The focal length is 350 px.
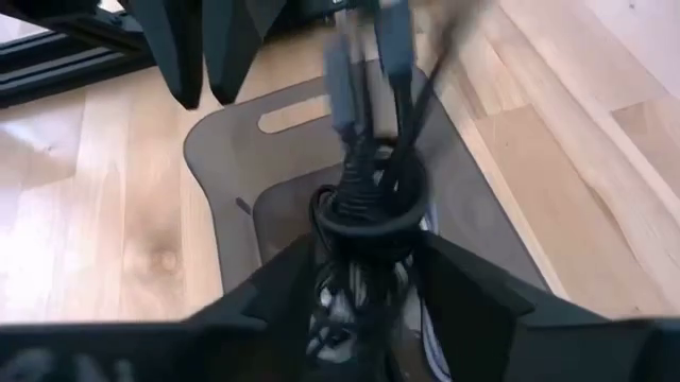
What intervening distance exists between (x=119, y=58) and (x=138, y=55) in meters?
0.02

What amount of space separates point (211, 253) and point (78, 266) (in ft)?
0.34

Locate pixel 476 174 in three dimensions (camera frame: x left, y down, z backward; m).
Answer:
(-0.096, -0.012, -0.243)

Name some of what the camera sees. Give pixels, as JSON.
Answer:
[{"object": "grey translucent tray", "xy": [230, 159]}]

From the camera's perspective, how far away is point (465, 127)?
26.1cm

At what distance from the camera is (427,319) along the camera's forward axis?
0.645 feet

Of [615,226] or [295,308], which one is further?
[615,226]

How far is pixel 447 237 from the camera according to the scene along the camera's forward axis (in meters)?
0.23

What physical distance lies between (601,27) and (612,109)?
8.8 cm

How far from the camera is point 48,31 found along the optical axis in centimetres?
35.0

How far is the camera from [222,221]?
0.25 m

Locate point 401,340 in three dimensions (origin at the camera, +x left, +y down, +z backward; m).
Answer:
(-0.035, 0.085, -0.197)

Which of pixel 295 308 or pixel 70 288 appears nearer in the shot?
pixel 295 308

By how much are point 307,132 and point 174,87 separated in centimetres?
16.6

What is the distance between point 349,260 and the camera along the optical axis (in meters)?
0.11

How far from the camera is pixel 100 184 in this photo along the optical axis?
0.934 ft

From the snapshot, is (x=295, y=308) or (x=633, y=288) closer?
(x=295, y=308)

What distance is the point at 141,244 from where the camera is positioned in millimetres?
254
